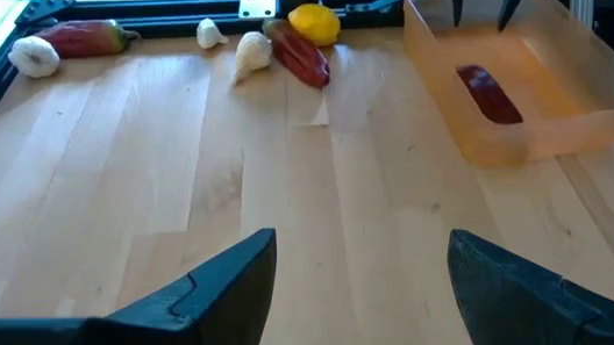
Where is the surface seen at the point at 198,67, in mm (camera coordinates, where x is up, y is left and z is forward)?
(133, 137, 490)

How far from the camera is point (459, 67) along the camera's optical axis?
42.7 centimetres

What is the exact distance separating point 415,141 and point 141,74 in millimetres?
345

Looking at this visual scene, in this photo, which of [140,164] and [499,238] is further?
[140,164]

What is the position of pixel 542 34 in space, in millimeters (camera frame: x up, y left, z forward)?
(187, -318, 486)

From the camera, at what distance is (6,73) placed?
480 millimetres

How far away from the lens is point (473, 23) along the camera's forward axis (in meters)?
0.527

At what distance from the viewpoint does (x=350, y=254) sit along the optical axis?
32.3 cm

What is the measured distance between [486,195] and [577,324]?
1.077ft

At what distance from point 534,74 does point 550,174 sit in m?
0.166

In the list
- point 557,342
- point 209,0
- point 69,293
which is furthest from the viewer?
point 209,0

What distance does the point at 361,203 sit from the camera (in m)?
0.354

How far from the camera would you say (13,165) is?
0.400 meters

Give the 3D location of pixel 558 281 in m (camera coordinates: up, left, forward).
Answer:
(-0.021, -0.048, 0.068)

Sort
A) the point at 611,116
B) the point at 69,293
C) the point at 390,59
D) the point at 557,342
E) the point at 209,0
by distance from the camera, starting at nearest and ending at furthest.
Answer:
the point at 557,342
the point at 69,293
the point at 611,116
the point at 390,59
the point at 209,0

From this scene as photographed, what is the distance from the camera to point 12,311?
1.006ft

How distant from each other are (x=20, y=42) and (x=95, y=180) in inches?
8.42

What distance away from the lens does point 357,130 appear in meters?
0.414

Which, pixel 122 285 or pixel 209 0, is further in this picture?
pixel 209 0

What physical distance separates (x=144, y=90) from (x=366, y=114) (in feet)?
0.879

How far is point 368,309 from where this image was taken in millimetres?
294

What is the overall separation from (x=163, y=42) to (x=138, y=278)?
341 mm
